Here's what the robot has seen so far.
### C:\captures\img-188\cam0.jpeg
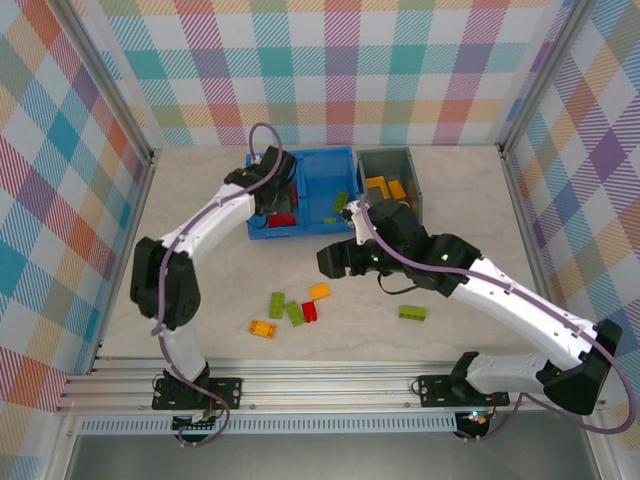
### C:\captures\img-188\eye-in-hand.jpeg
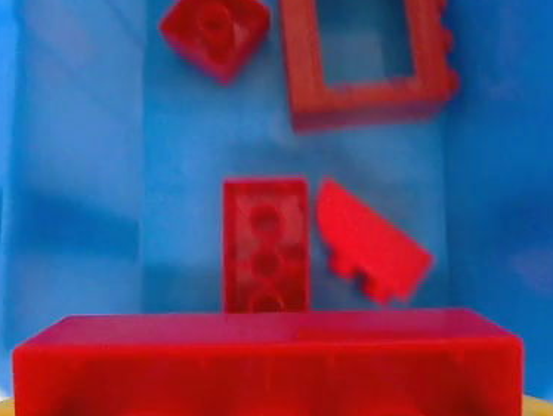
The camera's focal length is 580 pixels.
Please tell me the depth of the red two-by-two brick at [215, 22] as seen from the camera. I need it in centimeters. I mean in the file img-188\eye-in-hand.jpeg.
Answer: 22.8 cm
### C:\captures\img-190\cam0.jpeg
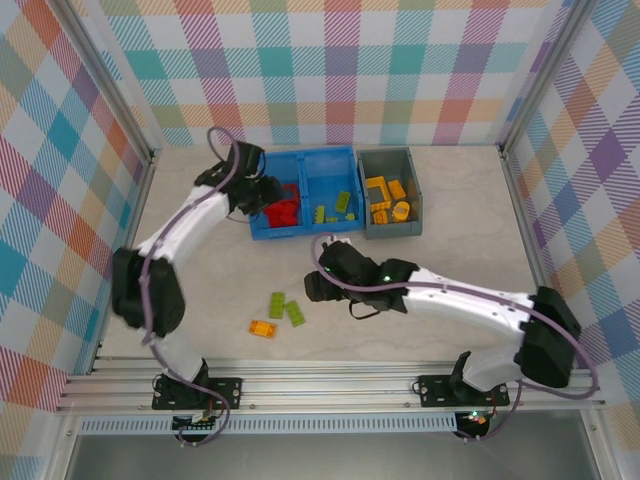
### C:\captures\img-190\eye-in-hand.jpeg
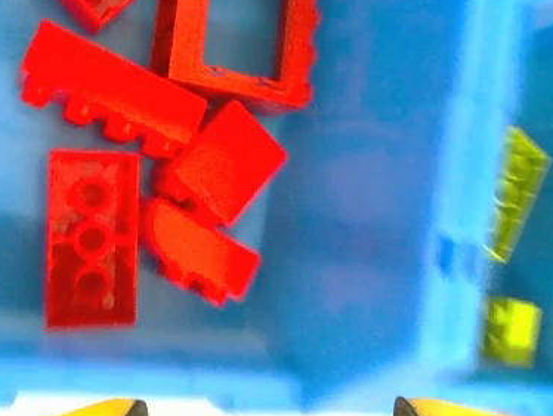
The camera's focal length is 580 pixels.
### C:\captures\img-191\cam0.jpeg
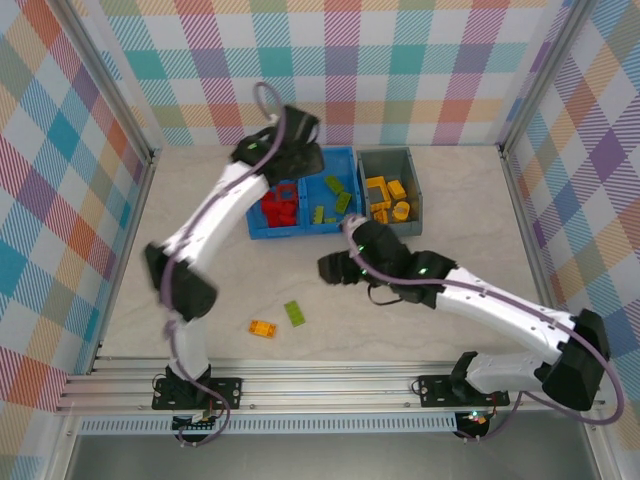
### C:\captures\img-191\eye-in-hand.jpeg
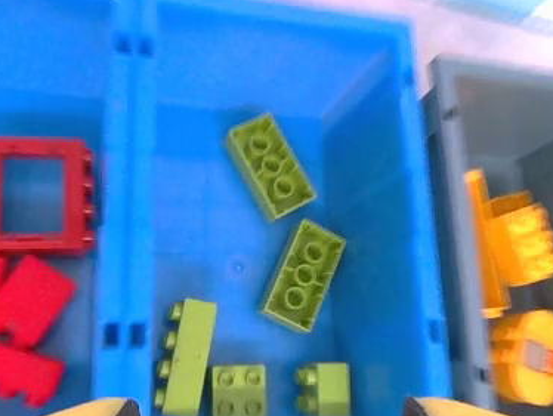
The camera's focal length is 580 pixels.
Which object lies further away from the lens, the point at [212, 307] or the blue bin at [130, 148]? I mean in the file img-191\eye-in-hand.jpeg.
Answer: the point at [212, 307]
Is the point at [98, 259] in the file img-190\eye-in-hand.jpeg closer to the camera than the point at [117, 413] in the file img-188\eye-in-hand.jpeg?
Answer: nope
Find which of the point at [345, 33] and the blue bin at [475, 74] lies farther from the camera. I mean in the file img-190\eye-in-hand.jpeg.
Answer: the point at [345, 33]
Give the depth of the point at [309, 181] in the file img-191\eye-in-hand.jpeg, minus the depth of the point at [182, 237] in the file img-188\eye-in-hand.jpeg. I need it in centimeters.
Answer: 14.2 cm
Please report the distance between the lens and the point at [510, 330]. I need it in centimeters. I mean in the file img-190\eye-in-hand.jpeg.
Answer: 29.1 cm
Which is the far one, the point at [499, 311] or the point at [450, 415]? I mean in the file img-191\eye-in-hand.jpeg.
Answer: the point at [499, 311]
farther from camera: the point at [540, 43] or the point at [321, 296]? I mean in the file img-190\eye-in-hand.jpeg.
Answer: the point at [540, 43]
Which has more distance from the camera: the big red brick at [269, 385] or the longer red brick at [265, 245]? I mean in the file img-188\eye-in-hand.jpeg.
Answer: the longer red brick
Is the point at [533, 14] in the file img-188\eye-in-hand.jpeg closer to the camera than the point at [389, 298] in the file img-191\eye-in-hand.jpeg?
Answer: yep
